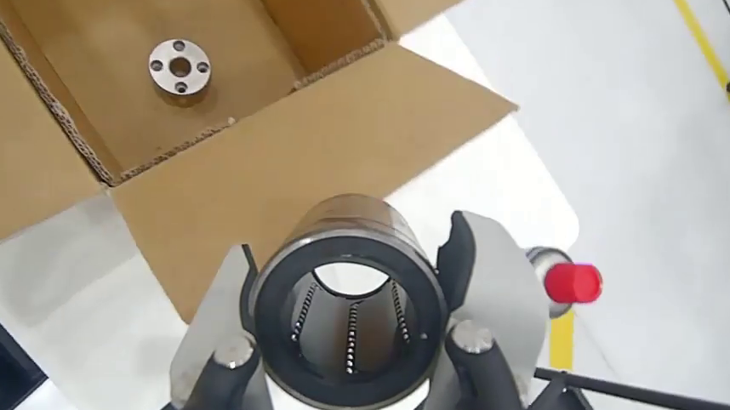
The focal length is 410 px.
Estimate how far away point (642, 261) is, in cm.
147.3
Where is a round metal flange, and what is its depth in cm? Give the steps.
Location: (179, 67)
Opposite edges: (166, 41), (193, 95)
Apparent span = √((193 − 166)² + (95 − 41)²) = 60 px
Real span ≈ 5.8 cm
Depth = focal length × real span ÷ apparent span = 410 × 5.8 ÷ 60 = 39.6 cm
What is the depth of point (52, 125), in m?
0.234
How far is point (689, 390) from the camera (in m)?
1.492
